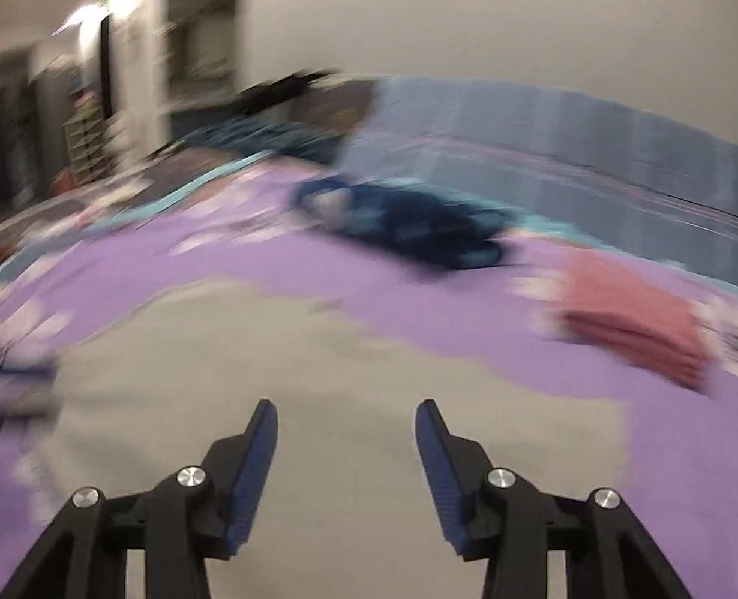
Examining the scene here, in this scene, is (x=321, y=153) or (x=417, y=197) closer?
(x=417, y=197)

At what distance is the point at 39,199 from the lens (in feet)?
9.328

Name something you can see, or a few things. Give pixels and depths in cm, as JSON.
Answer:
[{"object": "blue checked bedding", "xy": [555, 155], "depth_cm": 90.2}]

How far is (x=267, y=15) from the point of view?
4.793 feet

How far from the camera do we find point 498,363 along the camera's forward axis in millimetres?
315

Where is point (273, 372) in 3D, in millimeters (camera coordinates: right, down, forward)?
(-82, 62, 306)

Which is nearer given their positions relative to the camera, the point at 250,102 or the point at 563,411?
the point at 563,411

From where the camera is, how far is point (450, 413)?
0.873 feet

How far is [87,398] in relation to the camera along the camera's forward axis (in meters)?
0.251

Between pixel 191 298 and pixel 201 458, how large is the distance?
23.4cm

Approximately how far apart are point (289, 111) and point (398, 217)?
119.9 centimetres

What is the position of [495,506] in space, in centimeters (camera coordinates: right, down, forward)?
(2.9, 4.5, 6.8)

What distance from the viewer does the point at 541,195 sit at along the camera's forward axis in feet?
2.946

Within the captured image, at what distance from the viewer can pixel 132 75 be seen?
2.302 m

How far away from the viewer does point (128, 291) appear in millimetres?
433

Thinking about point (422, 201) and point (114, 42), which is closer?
point (422, 201)

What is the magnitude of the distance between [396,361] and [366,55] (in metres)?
1.454

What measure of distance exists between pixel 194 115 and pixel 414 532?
3.514m
